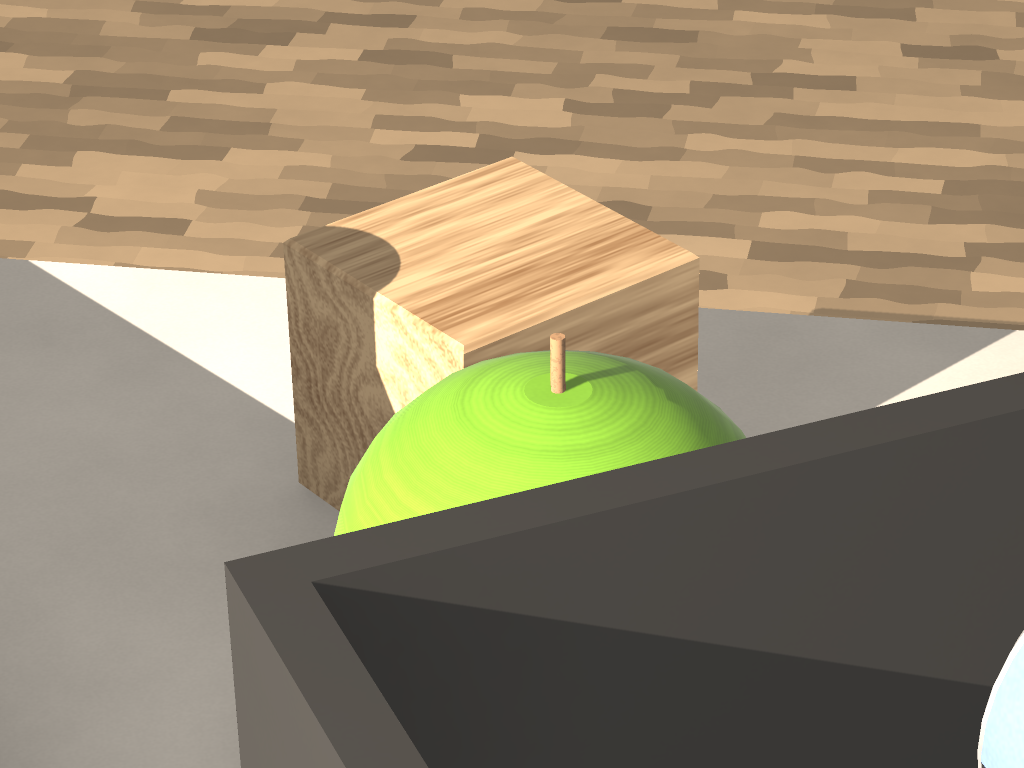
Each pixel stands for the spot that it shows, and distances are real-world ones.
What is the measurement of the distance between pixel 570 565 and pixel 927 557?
5.4cm

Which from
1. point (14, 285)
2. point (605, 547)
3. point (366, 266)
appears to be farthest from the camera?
point (14, 285)

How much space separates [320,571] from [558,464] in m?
0.119

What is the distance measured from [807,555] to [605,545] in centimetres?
3.1

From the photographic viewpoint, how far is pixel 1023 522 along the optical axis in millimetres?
402

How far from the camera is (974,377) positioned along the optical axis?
0.636m

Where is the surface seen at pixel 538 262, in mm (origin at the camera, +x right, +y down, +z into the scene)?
(5, -23, 563)

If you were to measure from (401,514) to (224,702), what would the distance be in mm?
77

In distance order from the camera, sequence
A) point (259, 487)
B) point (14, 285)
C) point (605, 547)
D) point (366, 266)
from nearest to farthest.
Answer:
1. point (605, 547)
2. point (366, 266)
3. point (259, 487)
4. point (14, 285)

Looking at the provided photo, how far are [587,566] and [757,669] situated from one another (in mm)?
34

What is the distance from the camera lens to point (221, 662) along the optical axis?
21.67 inches

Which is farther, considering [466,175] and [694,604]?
[466,175]

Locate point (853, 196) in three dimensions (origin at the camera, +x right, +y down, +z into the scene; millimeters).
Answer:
(269, -147, 2315)

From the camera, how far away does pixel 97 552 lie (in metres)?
0.583

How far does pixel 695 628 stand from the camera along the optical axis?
15.27 inches

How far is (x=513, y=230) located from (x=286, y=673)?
0.239m

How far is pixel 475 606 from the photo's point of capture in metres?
0.372

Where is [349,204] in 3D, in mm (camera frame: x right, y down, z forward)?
(-128, -141, 2319)

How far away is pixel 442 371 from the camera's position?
0.543 metres

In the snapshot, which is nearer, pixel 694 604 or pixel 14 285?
pixel 694 604

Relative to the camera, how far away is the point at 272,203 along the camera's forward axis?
232.3 cm

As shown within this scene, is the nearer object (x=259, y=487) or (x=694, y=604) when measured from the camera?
(x=694, y=604)

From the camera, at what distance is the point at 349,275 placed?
0.560 m
